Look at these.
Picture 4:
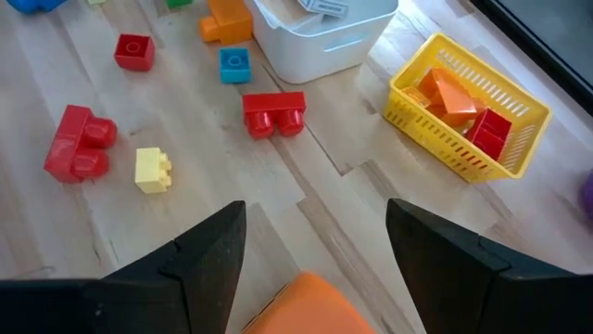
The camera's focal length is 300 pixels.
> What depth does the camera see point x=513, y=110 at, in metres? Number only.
0.342
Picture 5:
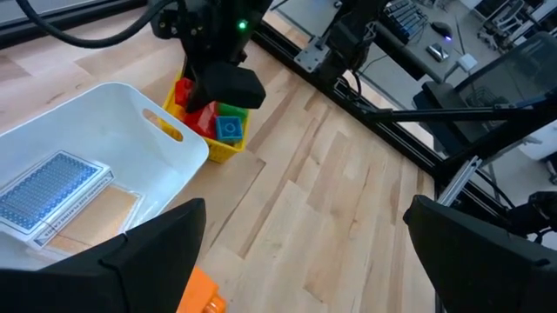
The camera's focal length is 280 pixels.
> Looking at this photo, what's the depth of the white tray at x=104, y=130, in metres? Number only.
0.342
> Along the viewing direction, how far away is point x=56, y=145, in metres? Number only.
0.293
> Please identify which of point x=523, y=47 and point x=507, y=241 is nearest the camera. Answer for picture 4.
point x=507, y=241
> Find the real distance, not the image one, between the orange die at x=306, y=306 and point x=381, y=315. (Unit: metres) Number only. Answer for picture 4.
0.115
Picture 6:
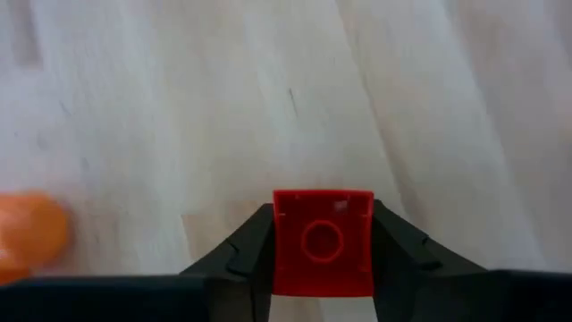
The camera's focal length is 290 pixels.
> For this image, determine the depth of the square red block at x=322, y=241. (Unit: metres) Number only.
0.092
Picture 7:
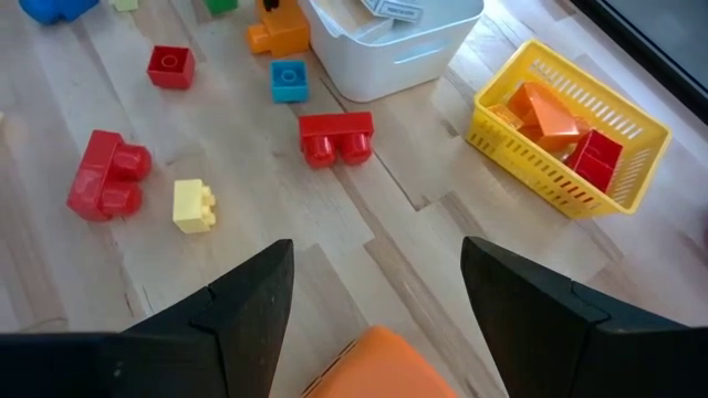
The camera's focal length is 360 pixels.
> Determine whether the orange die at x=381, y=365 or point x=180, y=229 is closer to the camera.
orange die at x=381, y=365
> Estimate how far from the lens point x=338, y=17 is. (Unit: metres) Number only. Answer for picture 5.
0.585
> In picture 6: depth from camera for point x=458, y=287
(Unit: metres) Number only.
0.048
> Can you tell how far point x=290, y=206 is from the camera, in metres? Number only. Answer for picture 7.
0.304
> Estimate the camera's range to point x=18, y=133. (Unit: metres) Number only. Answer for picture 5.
0.242
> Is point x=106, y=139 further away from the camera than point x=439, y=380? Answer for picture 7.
Yes.
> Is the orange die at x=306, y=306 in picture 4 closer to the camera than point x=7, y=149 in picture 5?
Yes.
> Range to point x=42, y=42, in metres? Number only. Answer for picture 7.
0.340
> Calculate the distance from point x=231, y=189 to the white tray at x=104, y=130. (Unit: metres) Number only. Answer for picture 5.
0.176
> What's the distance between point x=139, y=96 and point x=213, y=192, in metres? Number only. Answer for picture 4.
0.135
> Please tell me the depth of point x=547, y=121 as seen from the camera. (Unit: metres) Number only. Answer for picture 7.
0.336
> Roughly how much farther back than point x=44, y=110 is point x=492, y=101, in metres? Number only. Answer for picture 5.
1.509
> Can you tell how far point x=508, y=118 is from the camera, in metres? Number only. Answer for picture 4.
0.349
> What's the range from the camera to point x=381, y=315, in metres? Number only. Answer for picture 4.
0.268
